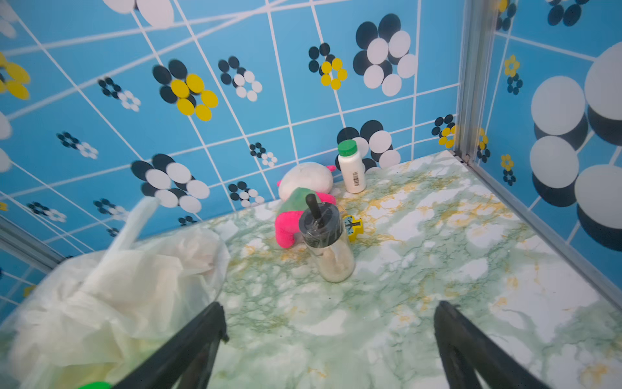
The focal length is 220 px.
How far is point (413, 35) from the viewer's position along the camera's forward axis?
408 mm

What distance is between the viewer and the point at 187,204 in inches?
23.01

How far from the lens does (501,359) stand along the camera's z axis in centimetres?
6.4

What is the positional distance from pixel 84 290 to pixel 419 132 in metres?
0.634

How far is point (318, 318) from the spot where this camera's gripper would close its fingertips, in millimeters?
251

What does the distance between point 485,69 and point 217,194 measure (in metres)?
0.656

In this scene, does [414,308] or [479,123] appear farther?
[479,123]

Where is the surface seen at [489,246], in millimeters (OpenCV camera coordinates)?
(237, 82, 320)

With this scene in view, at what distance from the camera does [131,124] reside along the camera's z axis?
46.3cm

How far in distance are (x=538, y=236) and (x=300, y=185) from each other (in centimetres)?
38.6

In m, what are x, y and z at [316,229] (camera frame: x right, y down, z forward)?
(-0.016, 0.051, 0.288)

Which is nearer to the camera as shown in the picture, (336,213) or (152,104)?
(336,213)

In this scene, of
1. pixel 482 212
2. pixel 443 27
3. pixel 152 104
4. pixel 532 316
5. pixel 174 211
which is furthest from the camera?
pixel 174 211

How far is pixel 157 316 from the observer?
1.054ft

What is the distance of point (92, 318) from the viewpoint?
0.281 meters

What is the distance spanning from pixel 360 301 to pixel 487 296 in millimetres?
162

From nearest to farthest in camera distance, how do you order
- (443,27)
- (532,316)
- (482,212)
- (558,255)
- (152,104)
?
1. (532,316)
2. (558,255)
3. (482,212)
4. (443,27)
5. (152,104)

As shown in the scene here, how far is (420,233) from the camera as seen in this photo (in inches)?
14.47

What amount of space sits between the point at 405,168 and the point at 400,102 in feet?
0.453

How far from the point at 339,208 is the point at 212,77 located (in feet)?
1.149

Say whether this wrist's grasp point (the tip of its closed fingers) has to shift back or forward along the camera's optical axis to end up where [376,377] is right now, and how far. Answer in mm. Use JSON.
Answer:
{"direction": "forward", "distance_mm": 152}

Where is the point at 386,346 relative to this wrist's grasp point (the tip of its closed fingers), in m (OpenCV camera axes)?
(0.072, 0.132, 0.171)

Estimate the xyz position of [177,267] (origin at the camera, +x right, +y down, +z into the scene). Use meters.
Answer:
(-0.248, 0.123, 0.355)

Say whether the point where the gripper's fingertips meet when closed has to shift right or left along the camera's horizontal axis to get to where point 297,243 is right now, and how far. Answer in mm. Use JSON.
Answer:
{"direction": "left", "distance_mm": 59}

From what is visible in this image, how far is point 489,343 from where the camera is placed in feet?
0.230

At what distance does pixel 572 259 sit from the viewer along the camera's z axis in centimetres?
32.1
